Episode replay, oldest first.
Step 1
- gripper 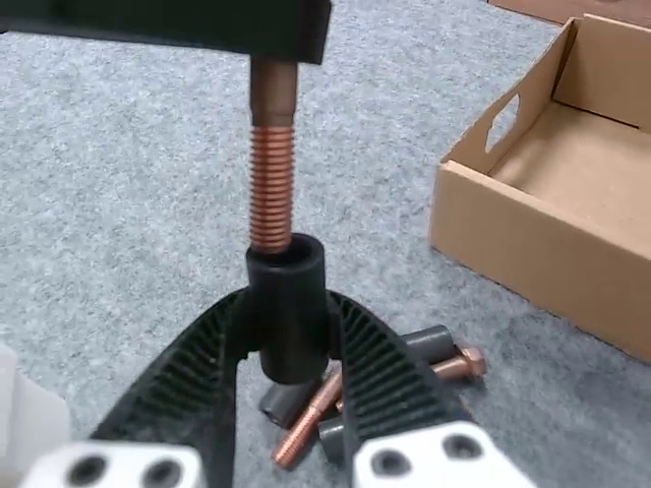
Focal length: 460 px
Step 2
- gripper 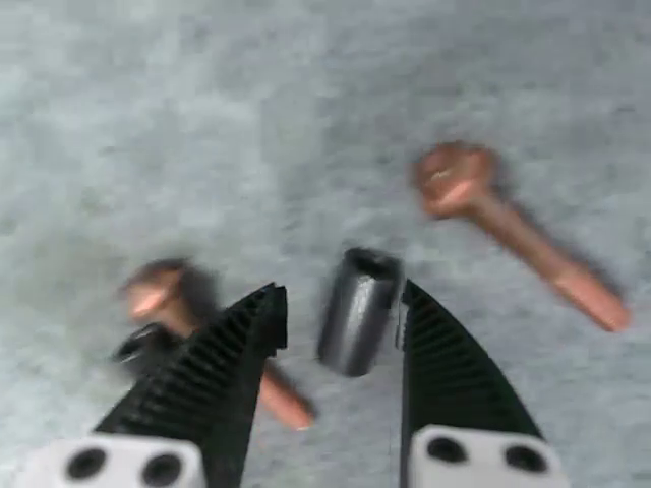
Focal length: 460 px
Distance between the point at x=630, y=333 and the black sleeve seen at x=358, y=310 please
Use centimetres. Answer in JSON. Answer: {"result_cm": 8.1}
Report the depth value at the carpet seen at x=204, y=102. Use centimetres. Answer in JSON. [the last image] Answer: {"result_cm": 11.0}
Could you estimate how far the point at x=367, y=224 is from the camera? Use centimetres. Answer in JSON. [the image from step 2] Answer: {"result_cm": 12.2}
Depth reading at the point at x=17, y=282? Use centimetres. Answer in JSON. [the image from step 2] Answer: {"result_cm": 13.5}
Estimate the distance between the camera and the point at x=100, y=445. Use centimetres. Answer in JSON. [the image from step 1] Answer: {"result_cm": 7.7}
